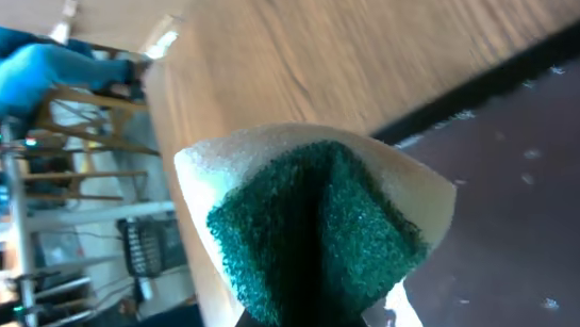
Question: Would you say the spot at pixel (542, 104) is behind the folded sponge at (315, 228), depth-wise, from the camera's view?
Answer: yes

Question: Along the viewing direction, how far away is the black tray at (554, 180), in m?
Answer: Its depth is about 0.180 metres.

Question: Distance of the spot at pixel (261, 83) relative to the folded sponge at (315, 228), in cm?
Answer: My estimate is 28.9 centimetres.

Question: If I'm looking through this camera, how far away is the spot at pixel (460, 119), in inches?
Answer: The camera is 8.3 inches from the spot at pixel (460, 119).

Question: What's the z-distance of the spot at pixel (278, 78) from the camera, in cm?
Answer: Roughly 32.5 centimetres.

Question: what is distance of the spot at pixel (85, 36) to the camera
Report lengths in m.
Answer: About 0.415 metres.

